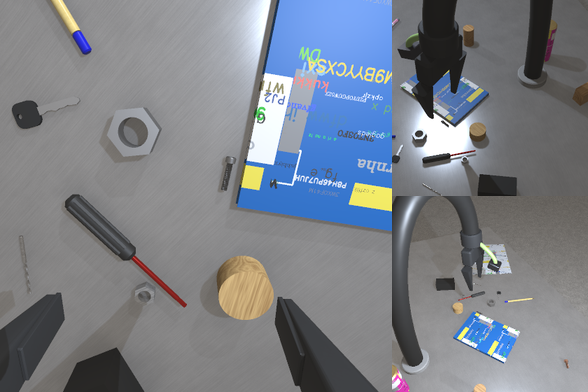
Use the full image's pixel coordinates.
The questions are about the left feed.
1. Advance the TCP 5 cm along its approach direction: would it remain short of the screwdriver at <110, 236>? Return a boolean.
True
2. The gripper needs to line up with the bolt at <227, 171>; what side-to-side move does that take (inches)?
1.3 in right
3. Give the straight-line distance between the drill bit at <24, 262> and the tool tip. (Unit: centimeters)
Roughly 19.3 cm
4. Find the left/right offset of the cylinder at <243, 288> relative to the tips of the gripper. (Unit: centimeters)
4.6 cm right
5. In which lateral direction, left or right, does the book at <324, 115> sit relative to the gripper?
Right
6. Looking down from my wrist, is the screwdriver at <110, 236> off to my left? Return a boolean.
True
